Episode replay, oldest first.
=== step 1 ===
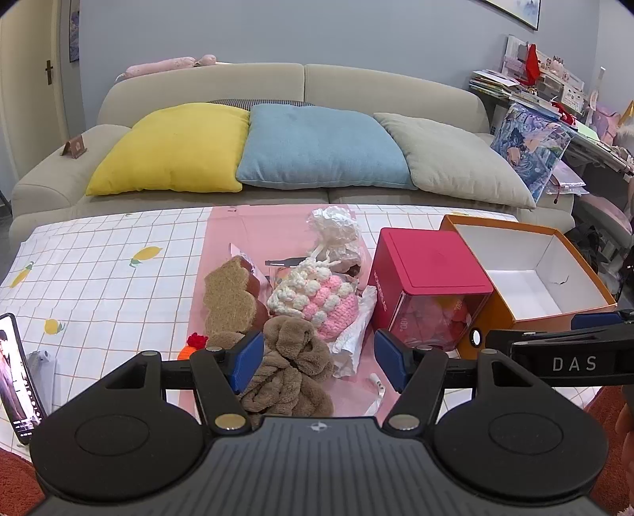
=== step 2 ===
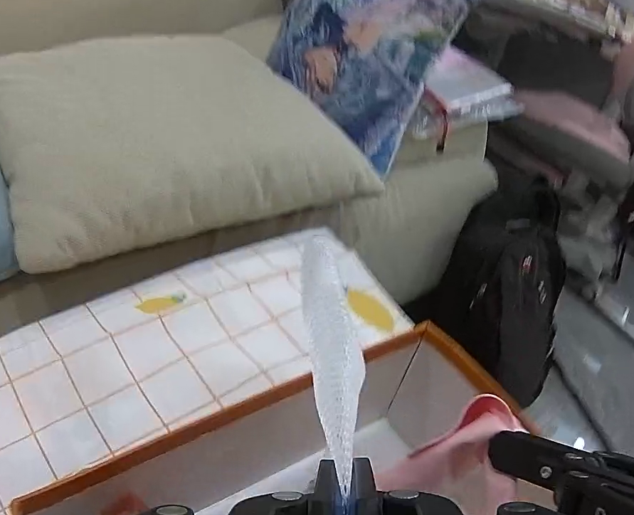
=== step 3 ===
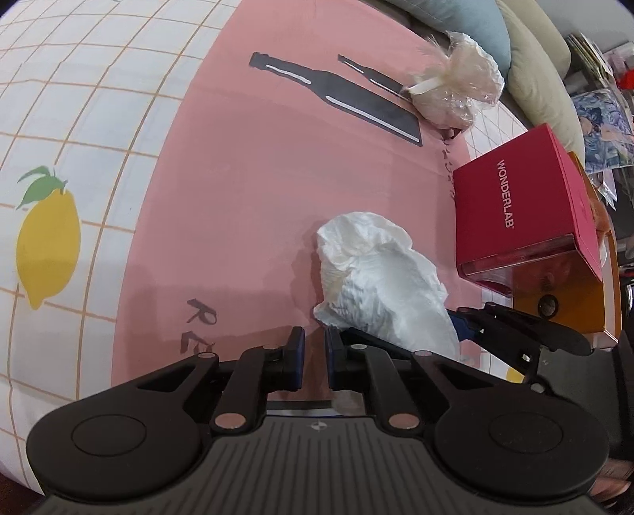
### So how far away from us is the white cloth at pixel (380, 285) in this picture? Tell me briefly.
Its depth is about 5.9 inches.

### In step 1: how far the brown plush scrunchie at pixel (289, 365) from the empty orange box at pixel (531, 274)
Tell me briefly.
Somewhere around 21.5 inches.

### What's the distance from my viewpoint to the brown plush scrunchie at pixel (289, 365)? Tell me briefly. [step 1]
Approximately 10.9 inches.

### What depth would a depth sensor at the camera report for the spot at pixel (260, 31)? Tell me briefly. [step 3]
8.1 inches, roughly.

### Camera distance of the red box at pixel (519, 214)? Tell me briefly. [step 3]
Roughly 7.7 inches.

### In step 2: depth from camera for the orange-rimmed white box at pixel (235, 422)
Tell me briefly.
11.4 inches or so.

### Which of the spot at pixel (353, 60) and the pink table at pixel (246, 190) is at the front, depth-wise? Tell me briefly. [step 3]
The pink table at pixel (246, 190) is closer to the camera.

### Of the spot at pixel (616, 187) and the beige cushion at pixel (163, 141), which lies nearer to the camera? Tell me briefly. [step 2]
It looks like the beige cushion at pixel (163, 141) is nearer.

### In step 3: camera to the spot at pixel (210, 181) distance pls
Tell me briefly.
Depth: 6.5 inches.

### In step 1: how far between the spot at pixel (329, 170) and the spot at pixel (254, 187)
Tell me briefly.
About 7.2 inches.

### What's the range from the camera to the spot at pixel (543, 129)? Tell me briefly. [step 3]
About 7.0 inches.

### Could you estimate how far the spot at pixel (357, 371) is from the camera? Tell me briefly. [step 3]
Close to 3.9 inches.

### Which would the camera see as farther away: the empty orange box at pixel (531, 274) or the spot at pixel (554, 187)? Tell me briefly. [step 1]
I'd go with the spot at pixel (554, 187).

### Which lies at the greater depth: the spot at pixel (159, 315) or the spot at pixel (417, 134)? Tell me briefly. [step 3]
Looks like the spot at pixel (417, 134).

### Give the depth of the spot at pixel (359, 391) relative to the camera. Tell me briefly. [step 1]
Around 12.8 inches.

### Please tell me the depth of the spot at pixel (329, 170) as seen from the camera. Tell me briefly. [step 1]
Estimated at 25.7 inches.

